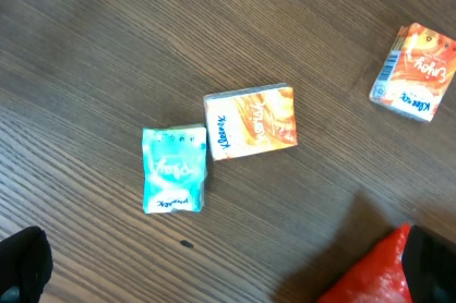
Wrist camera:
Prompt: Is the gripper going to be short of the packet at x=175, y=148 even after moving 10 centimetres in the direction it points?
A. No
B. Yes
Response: B

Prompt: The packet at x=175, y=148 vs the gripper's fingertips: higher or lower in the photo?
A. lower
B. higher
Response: B

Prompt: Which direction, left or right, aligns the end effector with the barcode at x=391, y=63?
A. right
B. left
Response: A

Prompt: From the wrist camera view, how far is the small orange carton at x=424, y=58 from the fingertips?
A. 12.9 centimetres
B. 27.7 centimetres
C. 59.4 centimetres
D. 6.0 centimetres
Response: B

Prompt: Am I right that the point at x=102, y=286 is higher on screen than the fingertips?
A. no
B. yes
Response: A

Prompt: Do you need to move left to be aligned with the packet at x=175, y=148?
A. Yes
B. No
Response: A

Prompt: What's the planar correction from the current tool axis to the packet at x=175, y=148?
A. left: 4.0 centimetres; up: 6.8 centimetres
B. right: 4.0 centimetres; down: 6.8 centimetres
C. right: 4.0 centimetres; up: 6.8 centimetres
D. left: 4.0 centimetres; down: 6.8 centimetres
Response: D

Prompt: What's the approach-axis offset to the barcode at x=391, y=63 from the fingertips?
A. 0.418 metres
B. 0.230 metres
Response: B

